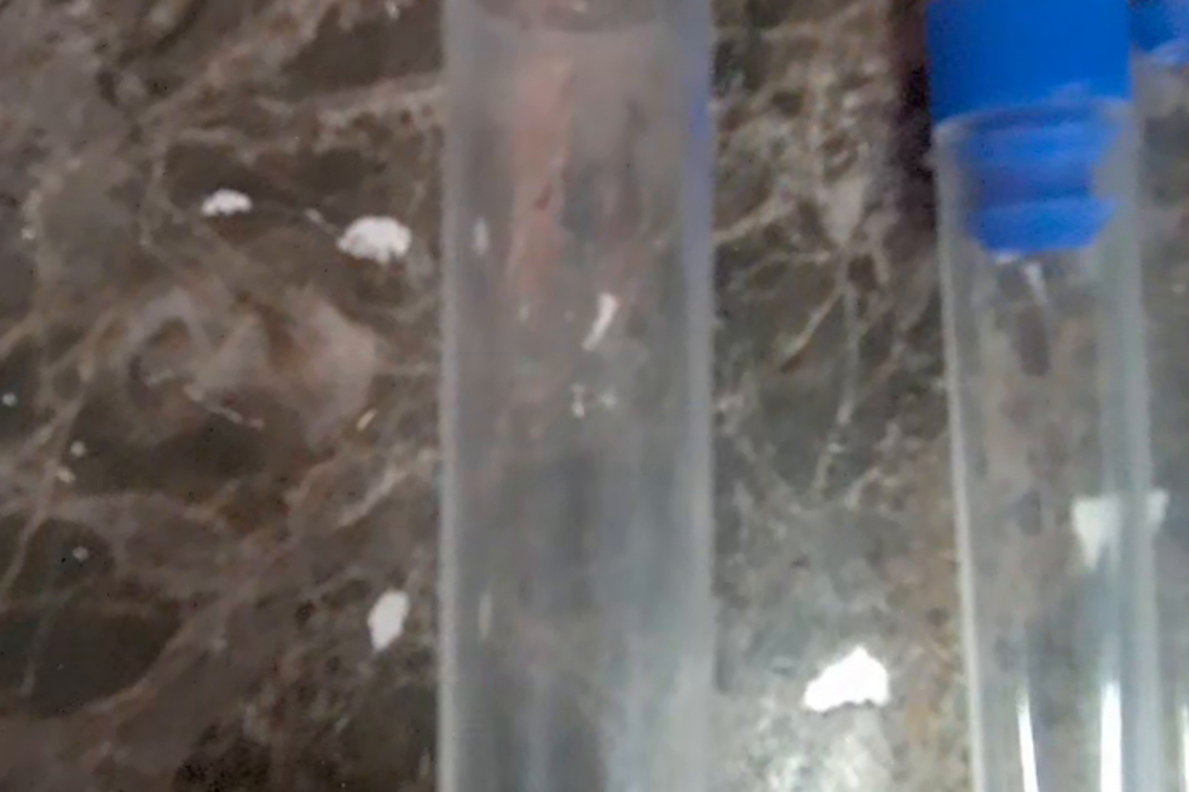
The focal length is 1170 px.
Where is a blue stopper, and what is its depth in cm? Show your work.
Pixel: (1026, 28)
Edges: (933, 114), (1118, 102)
Apparent size = √((1118 − 933)² + (114 − 102)²) = 185 px
Actual size ≈ 1.4 cm
Depth = focal length × actual size / apparent size = 1170 × 1.4 / 185 = 8.9 cm
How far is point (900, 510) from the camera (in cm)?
10.3
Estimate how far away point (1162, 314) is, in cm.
10.6
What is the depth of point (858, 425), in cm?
10.3
